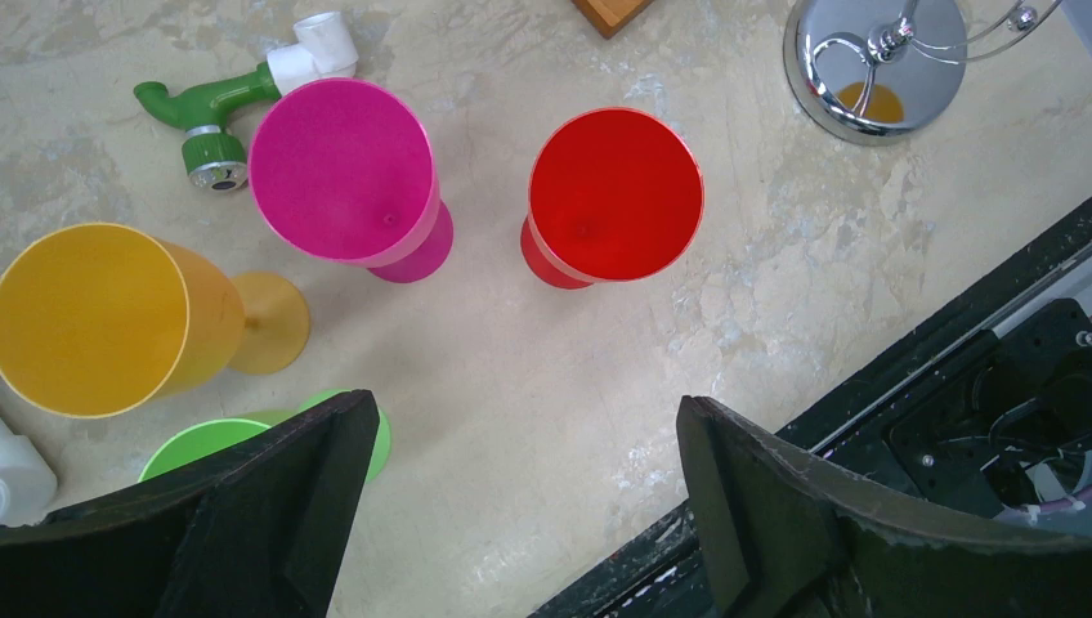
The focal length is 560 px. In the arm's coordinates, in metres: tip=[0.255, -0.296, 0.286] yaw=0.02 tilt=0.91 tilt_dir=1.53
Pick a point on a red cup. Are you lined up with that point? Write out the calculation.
Red cup: at (616, 192)
Where the gripper would land if lowered vertically: (512, 370)
Gap right in the picture ≈ 0.059 m
Gap up in the picture ≈ 0.110 m
Picture right, in the arm's axes = (cos(yaw), sin(yaw)) = (cos(0.02), sin(0.02)) = (1.000, 0.020)
Picture up, in the arm's axes = (-sin(yaw), cos(yaw)) = (-0.020, 1.000)
Move = gap right × picture right + gap up × picture up = 0.059 × (1.000, 0.020) + 0.110 × (-0.020, 1.000) = (0.057, 0.111) m
Target = tip + move = (0.255, -0.296) + (0.057, 0.111) = (0.312, -0.185) m
Length of the move = √(0.057² + 0.111²) = 0.125 m
Lined up (within 0.02 m)? 0.125 ≥ 0.02, so no
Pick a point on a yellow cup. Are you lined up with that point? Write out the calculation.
Yellow cup: at (126, 321)
Where the gripper would land if lowered vertically: (512, 370)
Gap right in the picture ≈ -0.211 m
Gap up in the picture ≈ 0.029 m
Picture right, in the arm's axes = (cos(yaw), sin(yaw)) = (cos(0.02), sin(0.02)) = (1.000, 0.020)
Picture up, in the arm's axes = (-sin(yaw), cos(yaw)) = (-0.020, 1.000)
Move = gap right × picture right + gap up × picture up = -0.211 × (1.000, 0.020) + 0.029 × (-0.020, 1.000) = (-0.212, 0.025) m
Target = tip + move = (0.255, -0.296) + (-0.212, 0.025) = (0.043, -0.271) m
Length of the move = √((-0.212)² + 0.025²) = 0.213 m
Lined up (within 0.02 m)? 0.213 ≥ 0.02, so no
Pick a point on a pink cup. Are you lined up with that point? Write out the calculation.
Pink cup: at (343, 166)
Where the gripper would land if lowered vertically: (512, 370)
Gap right in the picture ≈ -0.097 m
Gap up in the picture ≈ 0.117 m
Picture right, in the arm's axes = (cos(yaw), sin(yaw)) = (cos(0.02), sin(0.02)) = (1.000, 0.020)
Picture up, in the arm's axes = (-sin(yaw), cos(yaw)) = (-0.020, 1.000)
Move = gap right × picture right + gap up × picture up = -0.097 × (1.000, 0.020) + 0.117 × (-0.020, 1.000) = (-0.099, 0.115) m
Target = tip + move = (0.255, -0.296) + (-0.099, 0.115) = (0.156, -0.181) m
Length of the move = √((-0.099)² + 0.115²) = 0.152 m
Lined up (within 0.02 m)? 0.152 ≥ 0.02, so no
